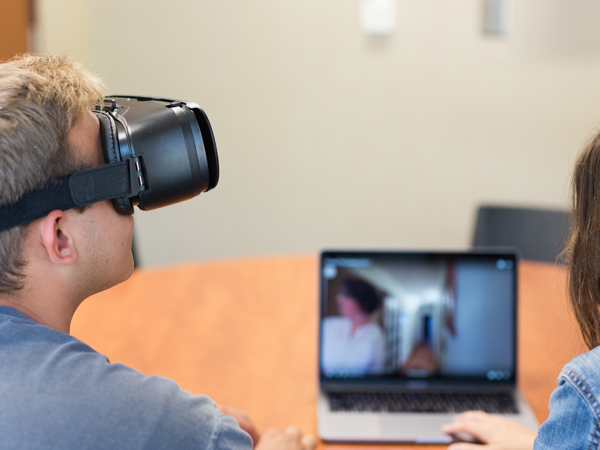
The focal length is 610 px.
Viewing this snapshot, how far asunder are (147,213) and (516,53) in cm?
207

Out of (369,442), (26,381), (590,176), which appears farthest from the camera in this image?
(369,442)

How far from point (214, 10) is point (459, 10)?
1.22 metres

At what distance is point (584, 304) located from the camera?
32.6 inches

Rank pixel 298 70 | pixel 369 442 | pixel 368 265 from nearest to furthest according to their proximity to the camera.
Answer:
pixel 369 442 → pixel 368 265 → pixel 298 70

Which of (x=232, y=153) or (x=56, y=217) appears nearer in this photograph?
(x=56, y=217)

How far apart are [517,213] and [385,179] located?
104 cm

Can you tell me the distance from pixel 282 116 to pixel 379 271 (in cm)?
203

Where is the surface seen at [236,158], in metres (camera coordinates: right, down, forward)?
(-0.33, -0.35, 3.19)

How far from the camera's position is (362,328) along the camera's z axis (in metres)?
1.23

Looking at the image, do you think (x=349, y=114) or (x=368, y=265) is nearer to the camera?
(x=368, y=265)

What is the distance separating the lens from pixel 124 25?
2980 millimetres

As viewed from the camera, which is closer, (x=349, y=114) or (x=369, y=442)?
(x=369, y=442)

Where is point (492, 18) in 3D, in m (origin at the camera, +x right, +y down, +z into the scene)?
(0.96, -1.03, 3.10)

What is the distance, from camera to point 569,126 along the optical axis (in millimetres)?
3163

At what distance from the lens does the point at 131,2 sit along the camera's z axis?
296 cm

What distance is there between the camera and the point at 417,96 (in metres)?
3.17

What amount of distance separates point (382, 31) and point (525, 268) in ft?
5.26

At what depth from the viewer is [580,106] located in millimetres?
3137

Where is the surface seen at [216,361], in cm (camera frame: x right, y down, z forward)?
(-19, 30, 135)

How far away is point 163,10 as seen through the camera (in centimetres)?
299

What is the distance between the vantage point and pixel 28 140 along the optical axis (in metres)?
0.69

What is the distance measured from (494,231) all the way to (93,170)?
1.89 metres
